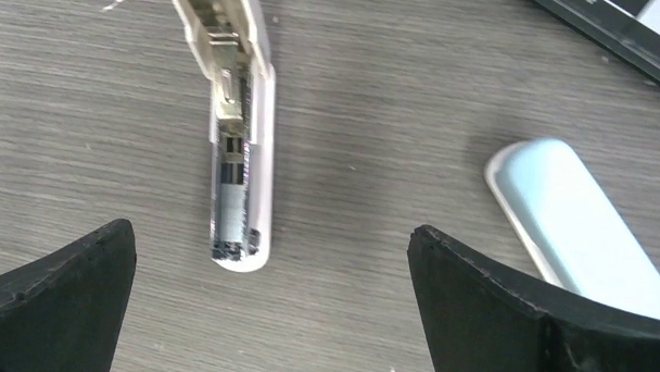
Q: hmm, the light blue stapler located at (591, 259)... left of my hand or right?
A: Right
